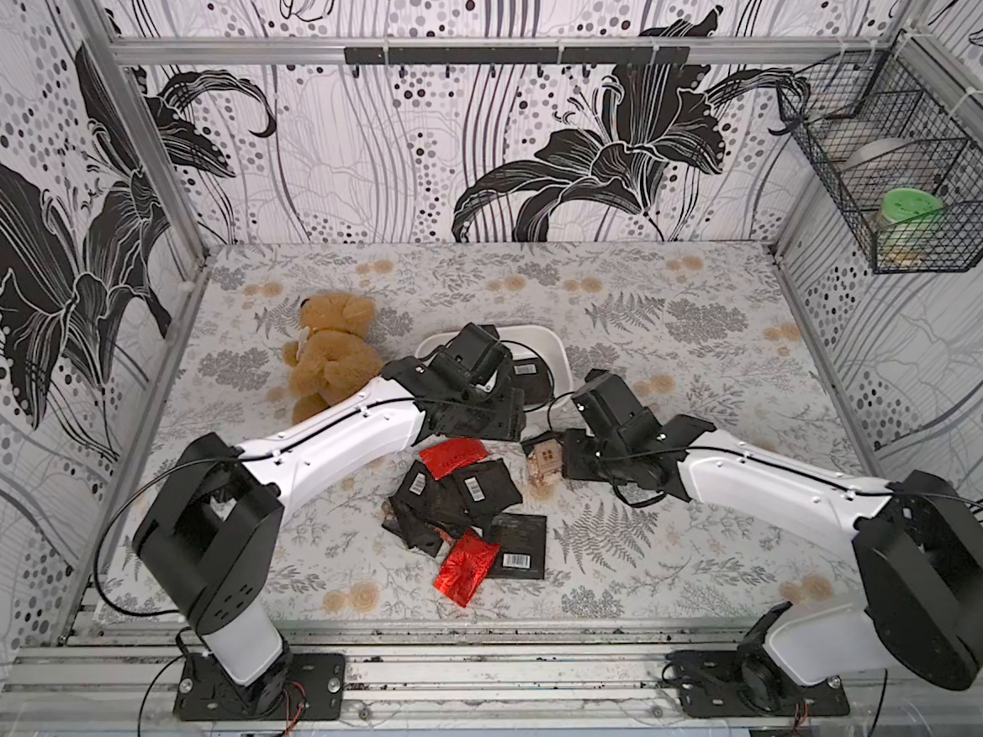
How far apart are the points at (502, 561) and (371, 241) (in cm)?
68.0
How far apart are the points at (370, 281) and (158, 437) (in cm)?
45.3
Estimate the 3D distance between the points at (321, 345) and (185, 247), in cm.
45.5
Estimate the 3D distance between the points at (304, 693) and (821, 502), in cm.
62.5
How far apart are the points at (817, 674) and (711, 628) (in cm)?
22.4
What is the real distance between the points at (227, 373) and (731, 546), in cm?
83.5
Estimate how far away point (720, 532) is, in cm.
87.7
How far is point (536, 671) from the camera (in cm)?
76.7
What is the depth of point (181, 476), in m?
0.47
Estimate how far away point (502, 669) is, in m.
0.77
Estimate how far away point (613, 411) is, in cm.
68.7
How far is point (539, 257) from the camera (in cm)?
122.9
